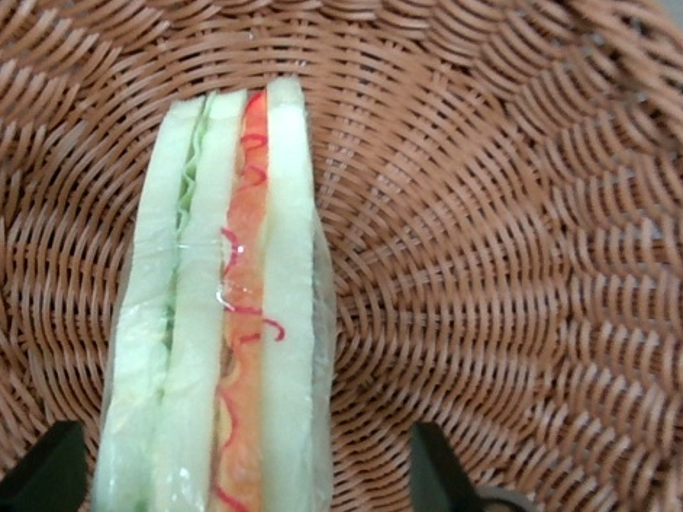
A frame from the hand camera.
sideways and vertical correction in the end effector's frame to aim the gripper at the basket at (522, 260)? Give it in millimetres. right: 97 mm; up: 41 mm
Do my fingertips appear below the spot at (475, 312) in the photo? yes
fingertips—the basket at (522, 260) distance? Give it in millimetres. approx 118 mm
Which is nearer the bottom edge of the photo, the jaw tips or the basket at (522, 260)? the jaw tips
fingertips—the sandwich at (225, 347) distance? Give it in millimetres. approx 43 mm
